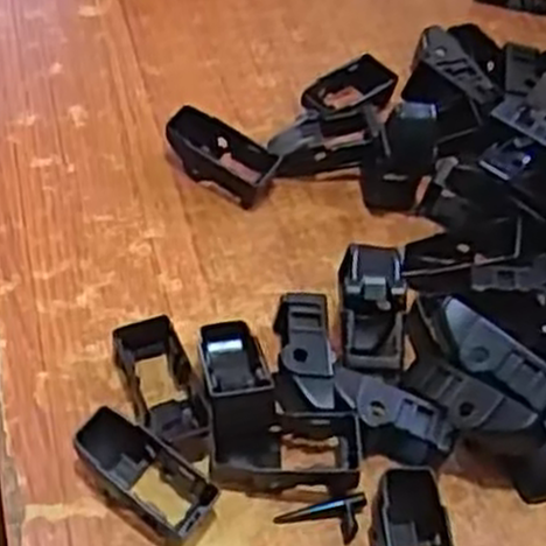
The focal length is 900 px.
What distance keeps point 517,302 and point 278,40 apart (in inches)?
7.50

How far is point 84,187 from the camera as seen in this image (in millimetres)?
384

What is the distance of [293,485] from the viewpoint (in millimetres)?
320

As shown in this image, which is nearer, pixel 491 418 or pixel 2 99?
pixel 491 418

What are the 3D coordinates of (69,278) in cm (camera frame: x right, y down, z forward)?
(-8.2, 0.2, 35.8)

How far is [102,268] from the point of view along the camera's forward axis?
36.3 cm

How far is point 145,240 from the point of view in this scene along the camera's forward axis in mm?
373

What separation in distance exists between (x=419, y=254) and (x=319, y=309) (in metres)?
0.065

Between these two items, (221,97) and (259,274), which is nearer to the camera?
(259,274)

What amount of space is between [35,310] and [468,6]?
29.2cm

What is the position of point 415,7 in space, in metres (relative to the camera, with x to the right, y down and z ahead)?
(0.075, -0.142, 0.486)

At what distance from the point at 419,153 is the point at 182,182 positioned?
106 mm

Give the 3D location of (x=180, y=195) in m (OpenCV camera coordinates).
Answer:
(-0.041, -0.034, 0.390)

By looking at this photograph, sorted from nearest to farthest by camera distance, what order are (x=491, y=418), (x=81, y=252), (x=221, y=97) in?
(x=491, y=418) < (x=81, y=252) < (x=221, y=97)

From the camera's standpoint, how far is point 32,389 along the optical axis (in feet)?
1.070

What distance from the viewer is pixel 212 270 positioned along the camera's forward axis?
372 mm

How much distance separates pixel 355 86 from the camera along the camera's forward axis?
1.416 feet

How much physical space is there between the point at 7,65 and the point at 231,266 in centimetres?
14.8

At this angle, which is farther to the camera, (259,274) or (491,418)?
(259,274)

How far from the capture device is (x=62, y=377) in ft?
1.089

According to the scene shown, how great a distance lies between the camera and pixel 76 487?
1.018ft

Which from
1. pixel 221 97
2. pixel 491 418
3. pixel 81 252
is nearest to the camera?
pixel 491 418

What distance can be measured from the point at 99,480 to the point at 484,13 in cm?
33.0
